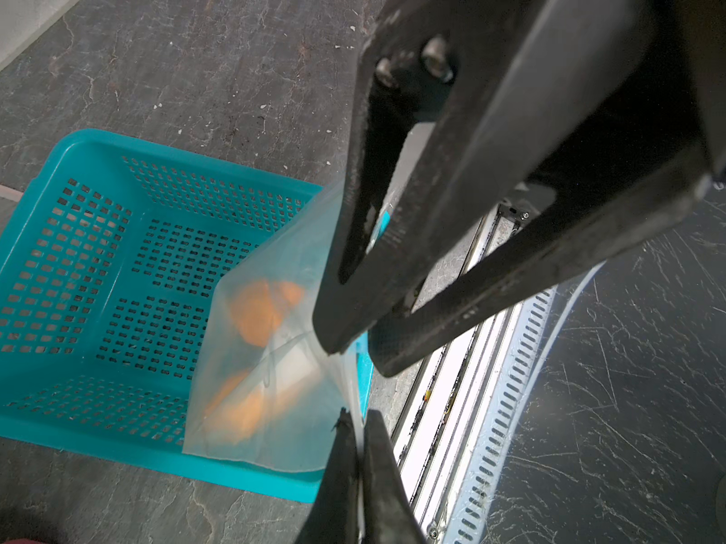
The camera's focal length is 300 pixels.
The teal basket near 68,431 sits 25.2 cm from the camera.
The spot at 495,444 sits 37.9 cm from the camera.
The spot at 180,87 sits 44.5 cm from the camera.
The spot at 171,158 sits 30.8 cm from the camera.
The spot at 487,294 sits 7.1 cm from the camera.
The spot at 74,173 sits 31.0 cm from the camera.
